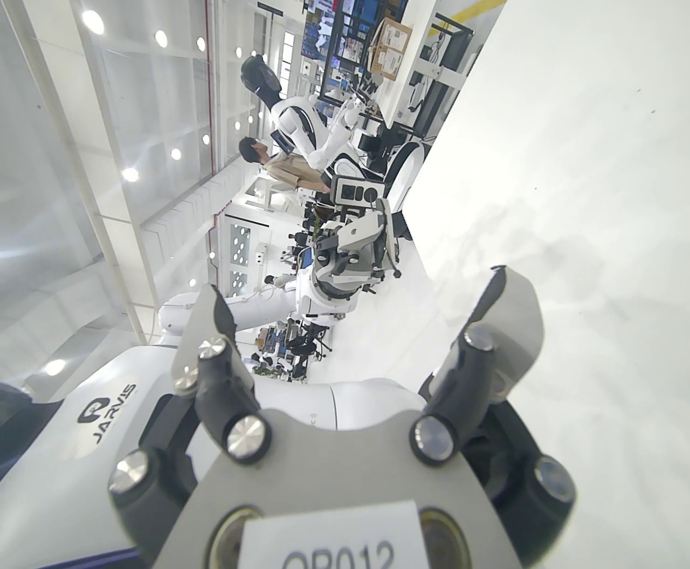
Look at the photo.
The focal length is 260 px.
Operator: Depth reading at point (115, 259)?
Robot: 3608 millimeters
Operator: Tell me the distance from the viewpoint to point (254, 192).
Robot: 5621 millimeters
Operator: Quick one: depth of point (263, 25)?
Robot: 4485 millimeters
Operator: Can you tell if point (128, 446) is more than 500 millimeters away from the camera?
Robot: nope
Operator: How far apart, point to point, are point (115, 259) and point (254, 192)?
Robot: 2951 millimeters
Operator: I'd like to know which is nearer the camera: point (406, 471) or point (571, 466).
Robot: point (406, 471)
Operator: How far is point (639, 304) from me, looking through this camera?
Robot: 165 millimeters
